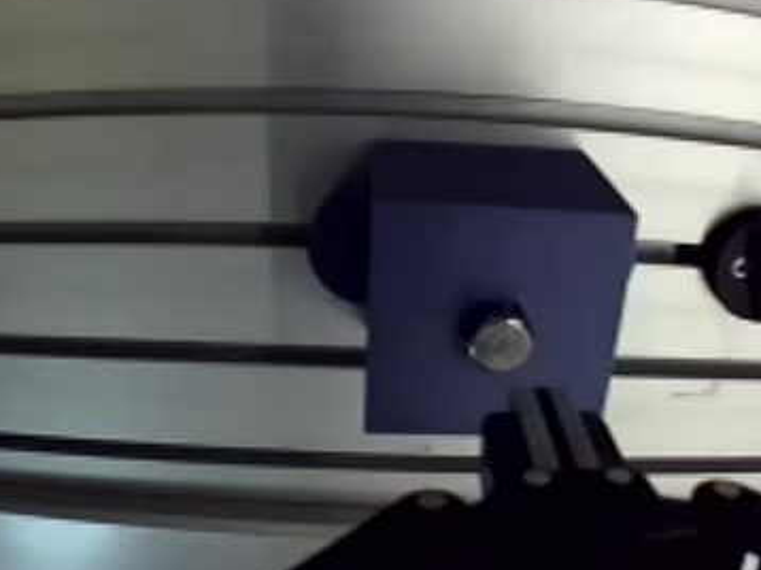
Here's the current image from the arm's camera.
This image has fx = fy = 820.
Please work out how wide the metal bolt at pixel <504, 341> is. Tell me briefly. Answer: Probably around 1.9 cm.
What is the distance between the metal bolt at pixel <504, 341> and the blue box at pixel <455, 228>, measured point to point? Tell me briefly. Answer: I'd say 3.5 cm.
